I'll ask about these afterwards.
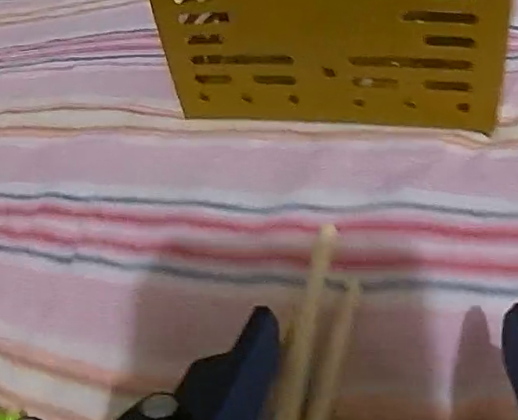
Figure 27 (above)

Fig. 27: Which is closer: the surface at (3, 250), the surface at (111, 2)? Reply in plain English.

The surface at (3, 250), by the look of it.

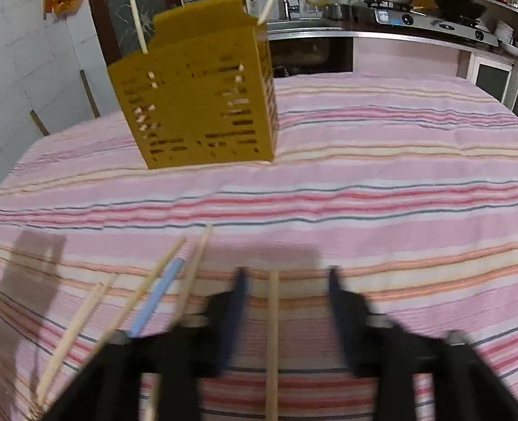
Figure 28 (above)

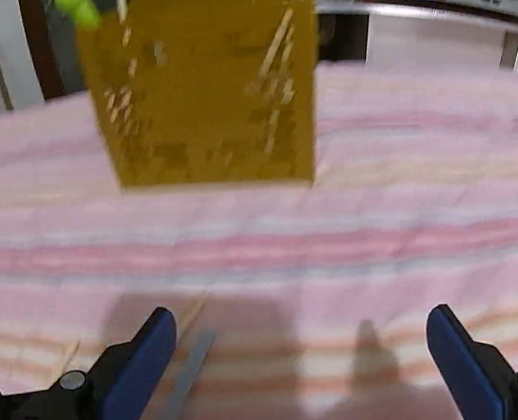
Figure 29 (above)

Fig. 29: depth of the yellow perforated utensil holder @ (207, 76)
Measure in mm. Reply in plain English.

It's roughly 202 mm from the lens.

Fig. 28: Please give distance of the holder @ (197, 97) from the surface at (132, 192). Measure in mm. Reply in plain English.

About 121 mm, straight-line.

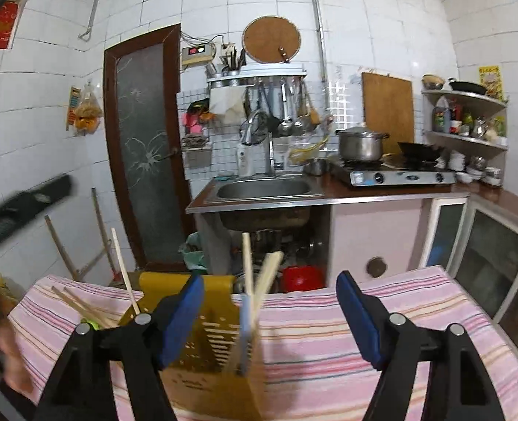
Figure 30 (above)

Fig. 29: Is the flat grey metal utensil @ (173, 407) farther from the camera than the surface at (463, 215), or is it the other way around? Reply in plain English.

The surface at (463, 215).

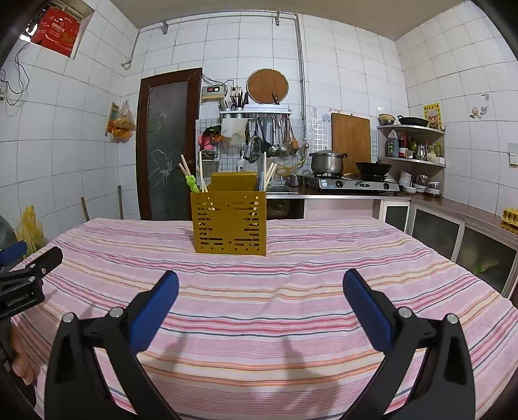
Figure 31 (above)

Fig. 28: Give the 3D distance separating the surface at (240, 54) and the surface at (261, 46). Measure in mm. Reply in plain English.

approx 24 mm

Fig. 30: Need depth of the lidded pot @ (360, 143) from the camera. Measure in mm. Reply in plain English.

Approximately 997 mm.

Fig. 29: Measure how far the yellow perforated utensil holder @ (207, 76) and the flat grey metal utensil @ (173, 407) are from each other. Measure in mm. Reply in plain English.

Roughly 181 mm in a straight line.

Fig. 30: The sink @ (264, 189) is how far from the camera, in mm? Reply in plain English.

The sink @ (264, 189) sits about 1096 mm away.

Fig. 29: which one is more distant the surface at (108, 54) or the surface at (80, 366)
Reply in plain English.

Farther: the surface at (108, 54)

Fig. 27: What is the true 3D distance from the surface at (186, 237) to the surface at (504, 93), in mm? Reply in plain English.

Approximately 157 mm.

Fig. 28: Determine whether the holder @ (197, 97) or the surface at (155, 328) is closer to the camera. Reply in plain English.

Should be the surface at (155, 328).

